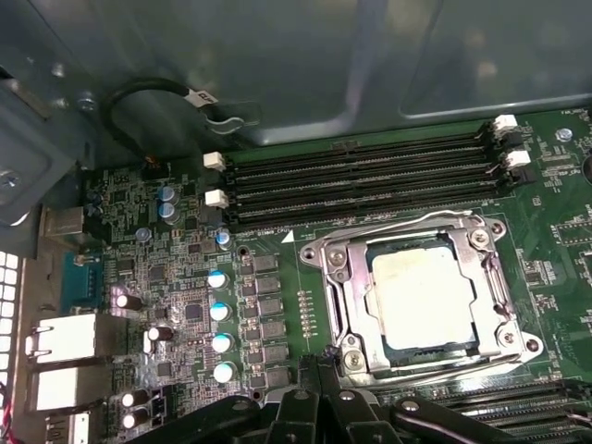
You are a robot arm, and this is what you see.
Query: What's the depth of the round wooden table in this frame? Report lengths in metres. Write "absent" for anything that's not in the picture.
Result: absent
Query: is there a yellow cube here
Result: No
Query: cpu visible?
Result: Yes
